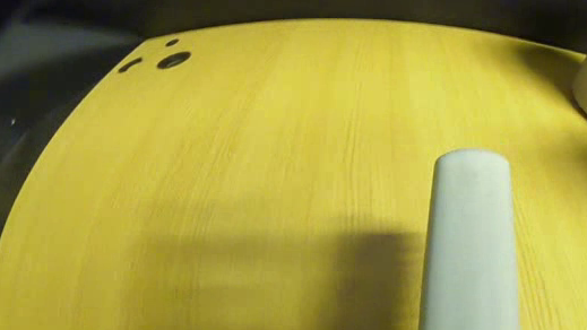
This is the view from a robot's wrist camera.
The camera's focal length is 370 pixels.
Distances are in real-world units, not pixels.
Can you measure the spot at (554, 168) to the spot at (570, 139)? A rough figure will do. -> Just about 7 cm.
How far from the camera would you say the spot at (499, 129) is? A rough figure will do. -> That's 33 cm.
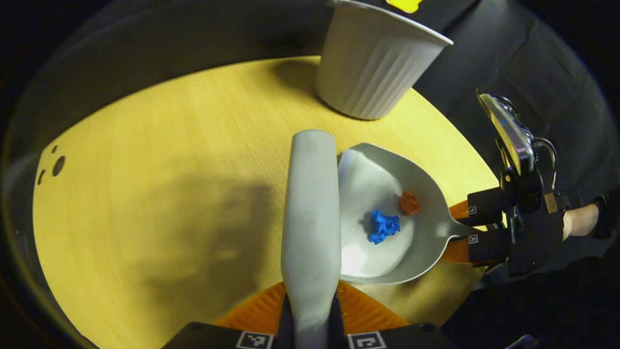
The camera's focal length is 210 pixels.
Can you measure the spot at (175, 94) to the spot at (236, 137)? A rough figure will do. -> Just about 19 cm.
How far from the camera would you say the spot at (272, 98) is? A rough figure will do. -> That's 32 cm.
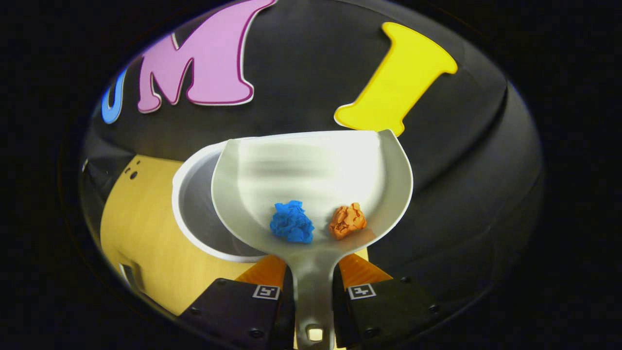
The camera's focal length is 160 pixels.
Can you measure the spot at (311, 266) to the spot at (353, 183)? A rough figure will do. -> Just about 10 cm.
How far from the camera would you say the spot at (353, 183) is? A rough figure will do. -> That's 16 cm.
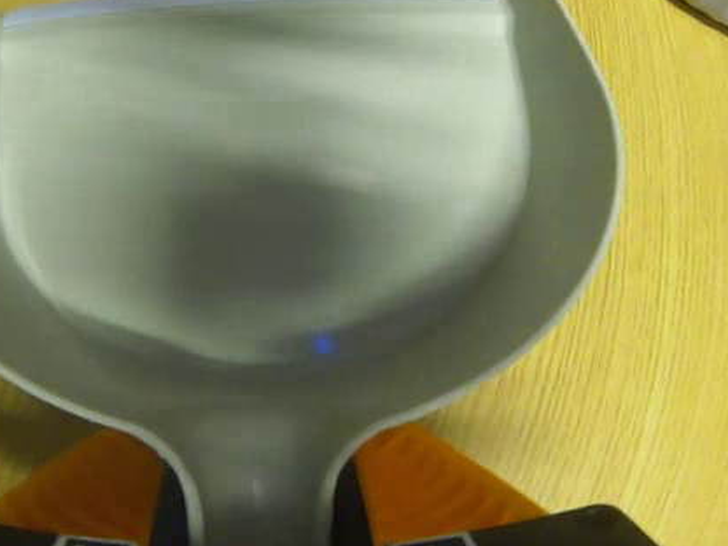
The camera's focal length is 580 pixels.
Can you measure the spot at (457, 142) to the spot at (620, 356)? A rough figure will do. -> Just about 9 cm.
How far from the camera would you say the spot at (42, 361) is? A rough figure will do. -> That's 12 cm.
